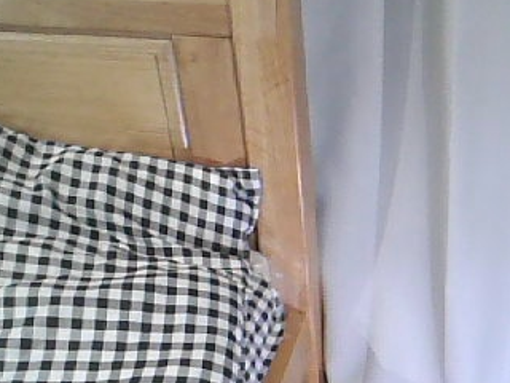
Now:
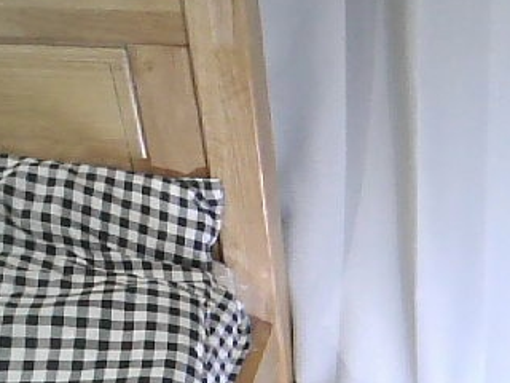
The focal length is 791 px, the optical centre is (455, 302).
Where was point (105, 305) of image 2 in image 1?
[148, 289]
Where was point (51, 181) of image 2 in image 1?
[96, 168]
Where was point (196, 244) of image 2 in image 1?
[234, 233]
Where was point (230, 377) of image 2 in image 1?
[265, 362]
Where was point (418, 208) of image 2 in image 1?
[450, 201]
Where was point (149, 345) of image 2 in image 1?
[190, 328]
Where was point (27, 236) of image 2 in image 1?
[73, 222]
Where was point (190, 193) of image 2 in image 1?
[229, 183]
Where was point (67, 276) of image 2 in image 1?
[111, 261]
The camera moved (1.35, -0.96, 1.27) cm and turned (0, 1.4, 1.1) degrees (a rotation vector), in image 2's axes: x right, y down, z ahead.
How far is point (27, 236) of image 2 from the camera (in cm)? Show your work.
In image 1: (73, 222)
Lens distortion: too large to triangulate
Estimated depth: about 85.3 cm
